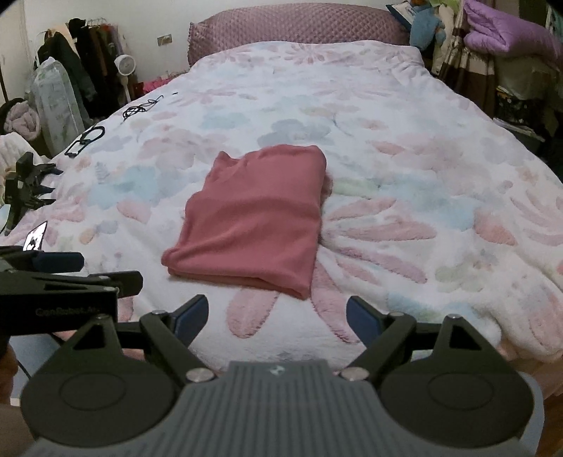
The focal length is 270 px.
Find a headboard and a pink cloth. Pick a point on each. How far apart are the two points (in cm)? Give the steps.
Headboard: pixel (295, 25), depth ≈ 159.4 cm
Pink cloth: pixel (253, 218), depth ≈ 34.3 cm
Gap in the image plane ≈ 168.3 cm
Depth gap = 159.4 - 34.3 = 125.1 cm
Total distance = √(gap in the image plane² + depth gap²) = √(168.3² + 125.1²) = 209.7 cm
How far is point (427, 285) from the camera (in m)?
0.28
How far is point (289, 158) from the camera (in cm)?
40.4
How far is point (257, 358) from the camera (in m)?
0.23
